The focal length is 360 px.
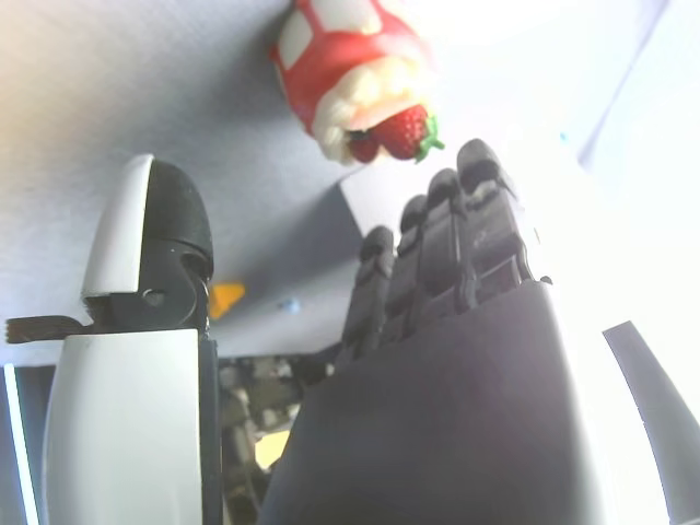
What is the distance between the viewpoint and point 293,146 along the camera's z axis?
216 mm

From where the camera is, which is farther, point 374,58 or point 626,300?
point 626,300

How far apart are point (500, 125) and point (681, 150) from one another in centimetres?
18.7

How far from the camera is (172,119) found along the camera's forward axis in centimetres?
16.6

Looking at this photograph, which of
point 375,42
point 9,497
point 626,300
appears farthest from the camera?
point 9,497

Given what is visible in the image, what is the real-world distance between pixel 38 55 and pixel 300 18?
9.3 cm

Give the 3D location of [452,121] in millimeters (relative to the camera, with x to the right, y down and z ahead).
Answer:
(54, -110, 251)

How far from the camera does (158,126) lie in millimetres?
166

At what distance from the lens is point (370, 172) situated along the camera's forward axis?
26.1 cm

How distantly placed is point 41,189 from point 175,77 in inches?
3.55

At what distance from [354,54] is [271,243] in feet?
0.679

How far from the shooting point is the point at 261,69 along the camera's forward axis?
0.531ft

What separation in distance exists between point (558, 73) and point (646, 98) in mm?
107

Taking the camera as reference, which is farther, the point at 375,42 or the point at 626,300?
the point at 626,300

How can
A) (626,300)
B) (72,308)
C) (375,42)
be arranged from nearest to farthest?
(375,42) < (626,300) < (72,308)

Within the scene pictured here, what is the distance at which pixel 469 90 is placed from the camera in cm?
23.7

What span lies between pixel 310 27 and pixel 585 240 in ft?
0.595

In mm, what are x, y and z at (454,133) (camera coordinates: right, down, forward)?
(55, -101, 249)

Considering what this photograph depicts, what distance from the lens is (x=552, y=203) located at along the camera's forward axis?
0.221 m

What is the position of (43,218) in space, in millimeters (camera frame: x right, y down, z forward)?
(-174, -32, 186)

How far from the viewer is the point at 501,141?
0.238 metres

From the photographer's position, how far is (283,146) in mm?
212
